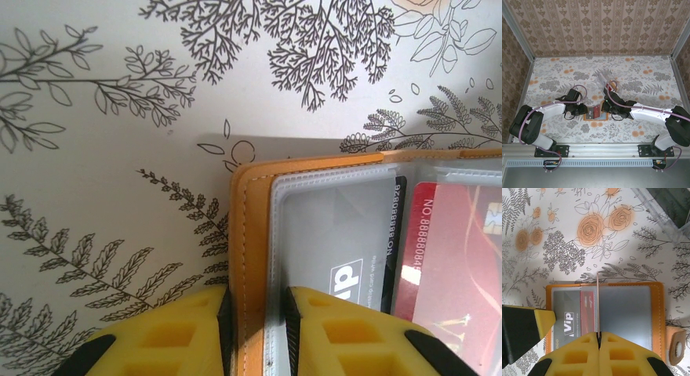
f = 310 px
<question>For a straight-on approach to the red card at column 447, row 251, what lateral and vertical repositioning does the gripper need first? Roughly is fine. Say it as you would aloud.</question>
<answer>right by seven centimetres; up by one centimetre</answer>
<question>Work out how far the red card at column 447, row 251 is from the camera's viewpoint. Roughly is fine. Say it as you would aloud.</question>
<answer>eleven centimetres</answer>
